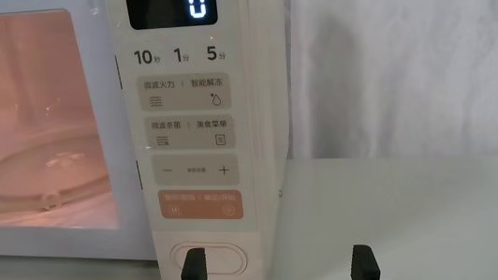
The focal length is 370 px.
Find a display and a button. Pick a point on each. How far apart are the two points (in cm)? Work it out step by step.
Display: pixel (180, 4), depth: about 20.6 cm
Button: pixel (226, 258), depth: about 26.8 cm
Gap in the image plane: about 16.5 cm
Depth gap = 26.8 - 20.6 = 6.2 cm
Total distance = sqrt(gap in the image plane^2 + depth gap^2) = sqrt(16.5^2 + 6.2^2) = 17.6 cm
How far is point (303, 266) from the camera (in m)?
0.32
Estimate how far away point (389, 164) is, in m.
0.49
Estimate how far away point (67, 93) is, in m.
0.57
